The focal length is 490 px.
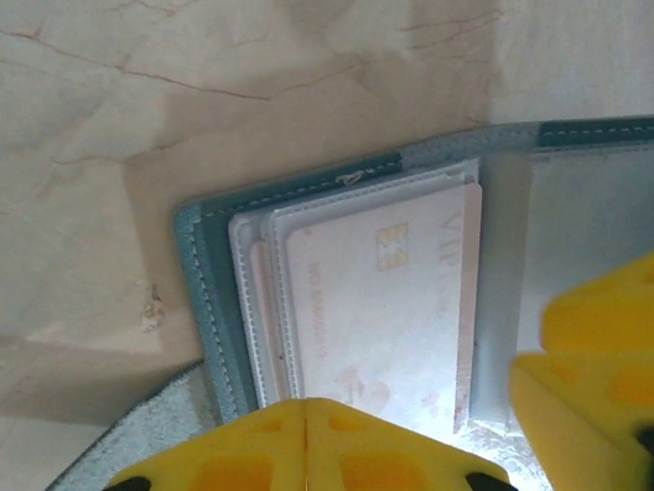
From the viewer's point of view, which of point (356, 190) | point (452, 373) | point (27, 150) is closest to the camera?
point (27, 150)

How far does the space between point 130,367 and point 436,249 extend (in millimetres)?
81

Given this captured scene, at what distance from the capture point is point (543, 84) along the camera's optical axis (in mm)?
140

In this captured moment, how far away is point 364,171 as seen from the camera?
0.389 feet

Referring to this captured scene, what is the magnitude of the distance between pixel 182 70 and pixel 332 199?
0.042 meters

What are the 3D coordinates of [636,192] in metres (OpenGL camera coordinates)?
(0.083, 0.014, -0.135)

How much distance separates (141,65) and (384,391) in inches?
4.07

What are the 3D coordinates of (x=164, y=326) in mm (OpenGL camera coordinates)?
(-38, -19, -112)

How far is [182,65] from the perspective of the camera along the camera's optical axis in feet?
0.308

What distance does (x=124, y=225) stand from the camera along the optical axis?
0.327 feet

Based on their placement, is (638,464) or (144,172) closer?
(638,464)

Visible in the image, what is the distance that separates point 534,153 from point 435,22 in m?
0.042

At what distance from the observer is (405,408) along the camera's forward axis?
0.145 m

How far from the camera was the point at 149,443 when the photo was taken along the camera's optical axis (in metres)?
0.117

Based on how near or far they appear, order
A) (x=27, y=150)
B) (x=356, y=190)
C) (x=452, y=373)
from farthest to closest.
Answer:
(x=452, y=373)
(x=356, y=190)
(x=27, y=150)

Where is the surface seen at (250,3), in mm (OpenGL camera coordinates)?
(-15, 49, -96)

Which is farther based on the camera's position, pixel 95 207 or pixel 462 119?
pixel 462 119

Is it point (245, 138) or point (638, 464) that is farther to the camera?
point (245, 138)

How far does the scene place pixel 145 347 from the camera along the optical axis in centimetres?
11.2

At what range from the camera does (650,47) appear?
15.6 cm

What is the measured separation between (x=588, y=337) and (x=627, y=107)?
0.086 metres

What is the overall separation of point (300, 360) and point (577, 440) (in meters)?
0.062

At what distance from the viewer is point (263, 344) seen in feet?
0.378
